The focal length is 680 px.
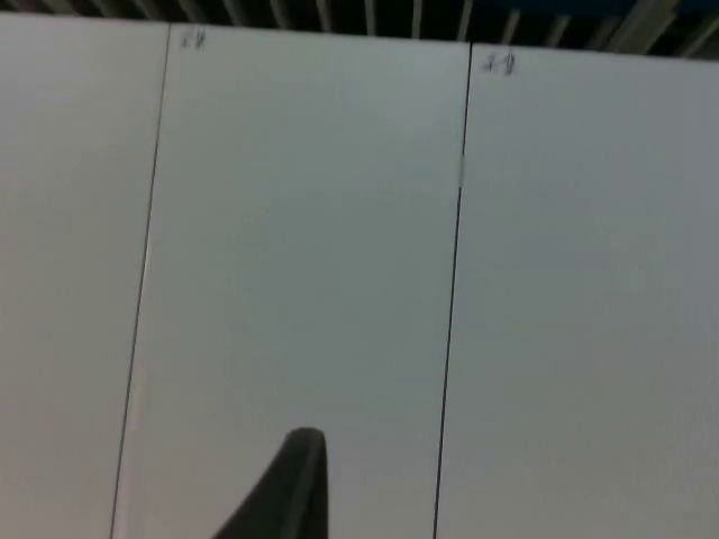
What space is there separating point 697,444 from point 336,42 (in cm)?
69.2

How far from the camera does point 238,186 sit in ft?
2.969

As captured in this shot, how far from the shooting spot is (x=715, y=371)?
86.2cm

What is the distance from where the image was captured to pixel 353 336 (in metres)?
0.878

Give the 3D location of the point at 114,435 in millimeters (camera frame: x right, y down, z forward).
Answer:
(-310, 186, 876)

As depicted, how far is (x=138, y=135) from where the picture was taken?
92.1 cm

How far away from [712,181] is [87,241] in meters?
0.816

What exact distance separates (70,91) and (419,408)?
0.628m

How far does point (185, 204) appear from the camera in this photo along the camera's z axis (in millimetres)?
905

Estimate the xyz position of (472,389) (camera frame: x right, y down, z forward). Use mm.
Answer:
(144, 127, 866)

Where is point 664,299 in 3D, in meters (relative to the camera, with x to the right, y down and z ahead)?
(0.388, 0.013, 0.875)

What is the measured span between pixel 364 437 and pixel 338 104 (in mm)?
437

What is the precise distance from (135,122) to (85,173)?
0.308 feet

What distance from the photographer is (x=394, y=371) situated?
2.861ft

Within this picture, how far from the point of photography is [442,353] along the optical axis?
872mm

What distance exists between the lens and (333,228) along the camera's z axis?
2.935 ft

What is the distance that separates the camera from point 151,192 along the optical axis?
0.909 meters
